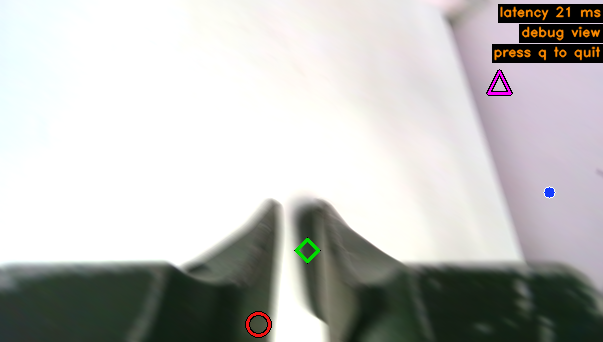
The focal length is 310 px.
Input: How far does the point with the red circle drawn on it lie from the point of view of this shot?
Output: 7.5 cm
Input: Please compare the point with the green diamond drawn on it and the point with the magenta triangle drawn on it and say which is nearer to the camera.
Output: the point with the green diamond drawn on it
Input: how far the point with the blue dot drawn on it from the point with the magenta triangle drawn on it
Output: 29.1 cm
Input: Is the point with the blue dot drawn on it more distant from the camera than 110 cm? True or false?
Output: false
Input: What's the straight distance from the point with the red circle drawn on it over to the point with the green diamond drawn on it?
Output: 37.4 cm
